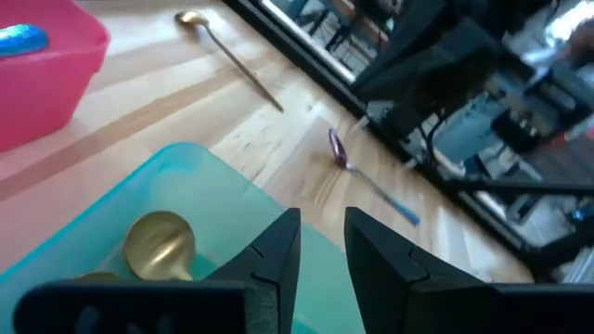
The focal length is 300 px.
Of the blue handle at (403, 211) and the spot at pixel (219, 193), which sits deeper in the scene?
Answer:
the blue handle at (403, 211)
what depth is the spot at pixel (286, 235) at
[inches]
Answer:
3.2 in
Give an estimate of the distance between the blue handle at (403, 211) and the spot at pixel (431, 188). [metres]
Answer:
0.143 m
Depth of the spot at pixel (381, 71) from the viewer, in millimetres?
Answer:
188 mm
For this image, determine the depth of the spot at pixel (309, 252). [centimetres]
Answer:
18.2 cm
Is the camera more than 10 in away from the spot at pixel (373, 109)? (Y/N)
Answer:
Y
